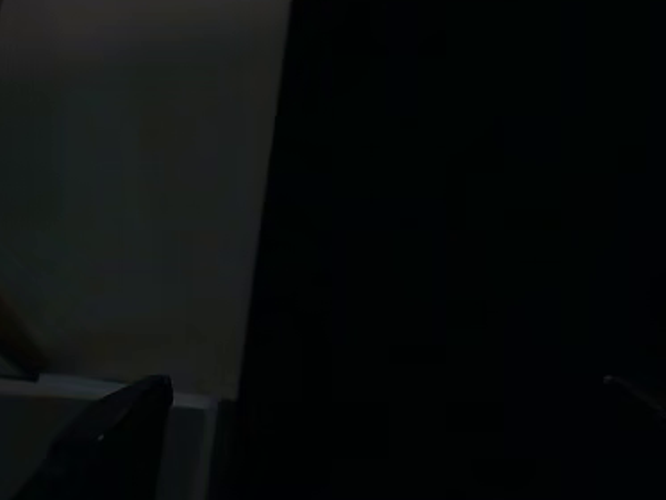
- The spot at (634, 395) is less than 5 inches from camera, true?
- Yes
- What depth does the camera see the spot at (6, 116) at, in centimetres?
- 76.8 centimetres
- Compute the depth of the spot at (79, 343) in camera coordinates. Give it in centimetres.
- 68.3 centimetres
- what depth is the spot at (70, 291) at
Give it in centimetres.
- 70.0 centimetres
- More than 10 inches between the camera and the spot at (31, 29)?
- Yes
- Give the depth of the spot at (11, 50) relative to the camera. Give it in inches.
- 31.2 inches
